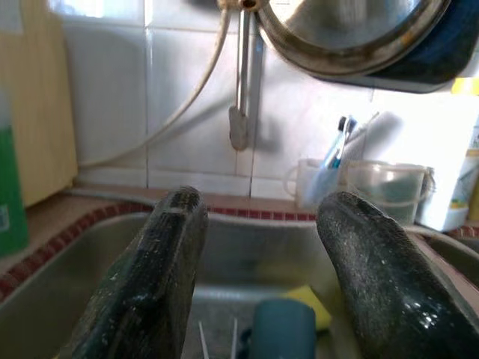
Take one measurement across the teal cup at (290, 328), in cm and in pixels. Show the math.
Actual size ≈ 7.7 cm
Endpoints: (252, 328), (315, 328)
Apparent size = 315 - 252 = 63 px
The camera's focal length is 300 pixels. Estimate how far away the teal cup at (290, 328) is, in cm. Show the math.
Depth = focal length × actual size / apparent size = 300 × 7.7 / 63 = 36.7 cm
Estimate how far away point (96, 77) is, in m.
0.493
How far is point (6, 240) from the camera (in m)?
0.305
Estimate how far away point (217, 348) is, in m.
0.409
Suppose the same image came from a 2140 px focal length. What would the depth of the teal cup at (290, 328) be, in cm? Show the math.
Depth = focal length × actual size / apparent size = 2140 × 7.7 / 63 = 261.6 cm
